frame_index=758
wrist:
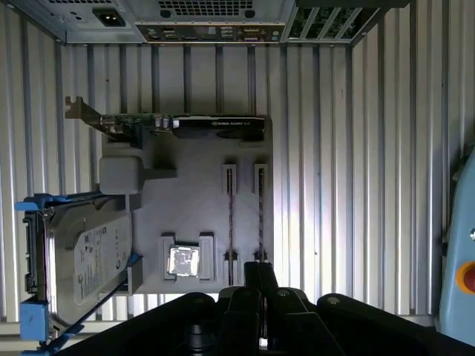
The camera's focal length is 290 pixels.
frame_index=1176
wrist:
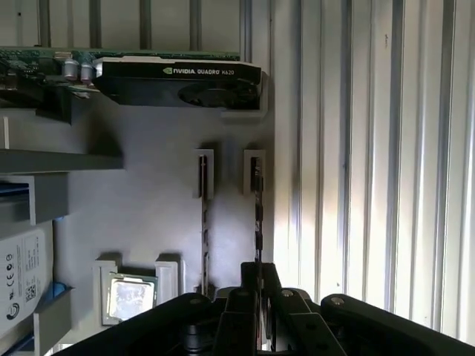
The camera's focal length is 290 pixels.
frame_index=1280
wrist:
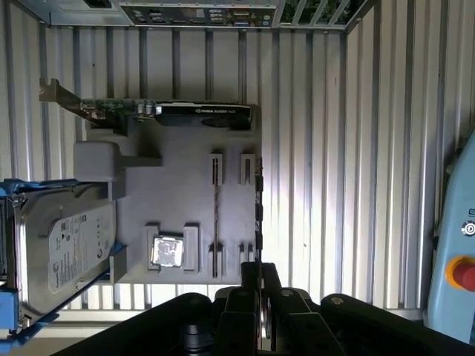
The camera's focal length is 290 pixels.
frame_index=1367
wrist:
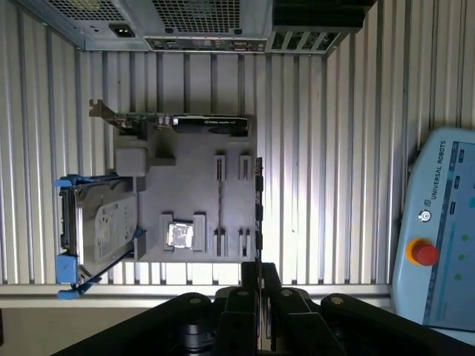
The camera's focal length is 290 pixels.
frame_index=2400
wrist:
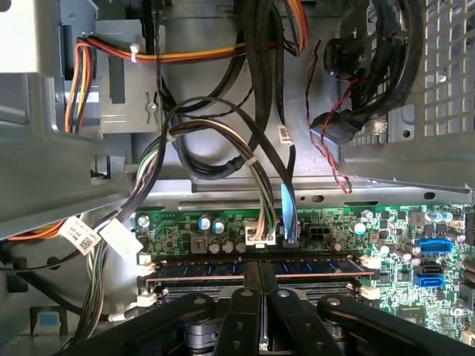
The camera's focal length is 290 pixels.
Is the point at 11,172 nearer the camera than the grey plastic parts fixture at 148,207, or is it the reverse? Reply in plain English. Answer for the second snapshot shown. The point at 11,172, I think.
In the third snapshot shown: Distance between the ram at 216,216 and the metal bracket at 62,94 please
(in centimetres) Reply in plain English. Roughly 19.5 centimetres.
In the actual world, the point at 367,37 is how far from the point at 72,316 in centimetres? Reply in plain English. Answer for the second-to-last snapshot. Somewhere around 60.1 centimetres.
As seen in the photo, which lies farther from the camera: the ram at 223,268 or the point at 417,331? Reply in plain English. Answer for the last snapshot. The ram at 223,268.
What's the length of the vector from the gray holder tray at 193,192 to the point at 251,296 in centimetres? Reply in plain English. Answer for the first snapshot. About 25.0 centimetres apart.
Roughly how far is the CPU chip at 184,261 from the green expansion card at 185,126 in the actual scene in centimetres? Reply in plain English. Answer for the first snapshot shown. 16.2 centimetres
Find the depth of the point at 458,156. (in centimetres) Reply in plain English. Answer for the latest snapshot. About 10.2 centimetres.
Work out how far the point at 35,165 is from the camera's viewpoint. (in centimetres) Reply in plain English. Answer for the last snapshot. Its depth is about 10.5 centimetres.
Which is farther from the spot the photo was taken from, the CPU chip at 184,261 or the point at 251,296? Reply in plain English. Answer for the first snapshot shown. The CPU chip at 184,261 is further.
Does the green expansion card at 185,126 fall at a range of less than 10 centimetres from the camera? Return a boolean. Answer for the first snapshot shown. false
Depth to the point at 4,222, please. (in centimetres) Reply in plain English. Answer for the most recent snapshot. Roughly 8.7 centimetres from the viewpoint.
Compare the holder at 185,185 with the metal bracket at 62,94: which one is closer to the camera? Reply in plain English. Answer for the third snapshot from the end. The metal bracket is nearer.
